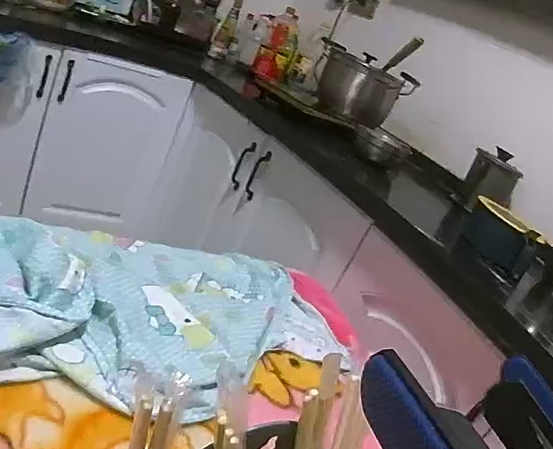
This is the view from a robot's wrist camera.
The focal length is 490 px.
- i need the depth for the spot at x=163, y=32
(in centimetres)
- 168.6 centimetres
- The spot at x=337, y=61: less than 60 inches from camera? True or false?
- True
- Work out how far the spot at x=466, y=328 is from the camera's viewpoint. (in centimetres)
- 66.3 centimetres
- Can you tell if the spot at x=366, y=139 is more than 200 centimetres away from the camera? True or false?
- False
